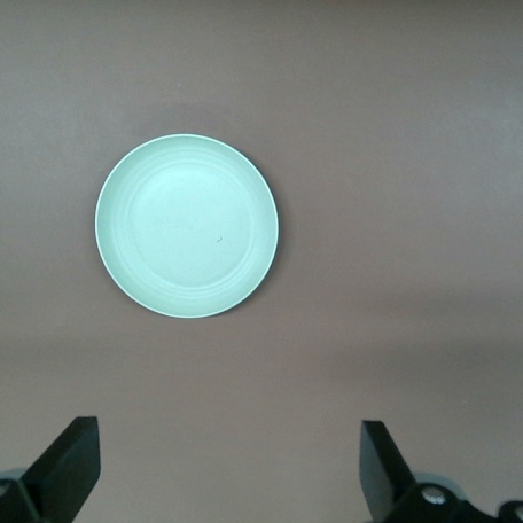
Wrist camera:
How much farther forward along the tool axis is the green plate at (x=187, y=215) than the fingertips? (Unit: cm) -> 41.0cm
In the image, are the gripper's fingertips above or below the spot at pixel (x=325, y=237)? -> below
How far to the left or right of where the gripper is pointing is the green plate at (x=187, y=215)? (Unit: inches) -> left: 3.2in
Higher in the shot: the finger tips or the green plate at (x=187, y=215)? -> the green plate at (x=187, y=215)
